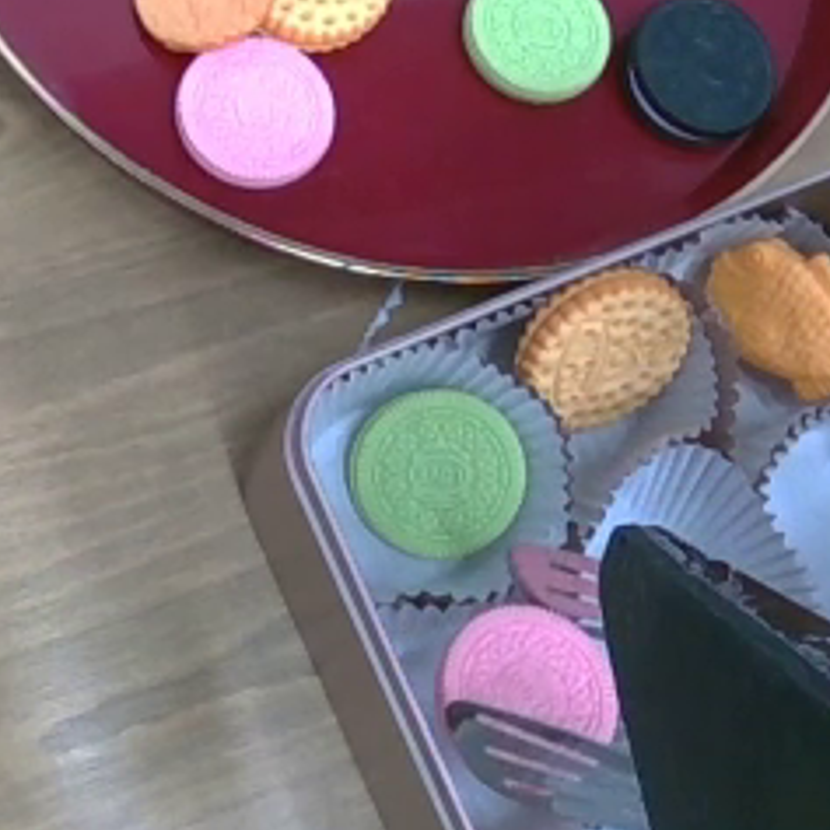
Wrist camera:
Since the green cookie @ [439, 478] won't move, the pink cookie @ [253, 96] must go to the right in the image to meet it.
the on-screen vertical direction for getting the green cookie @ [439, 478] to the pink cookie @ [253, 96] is up
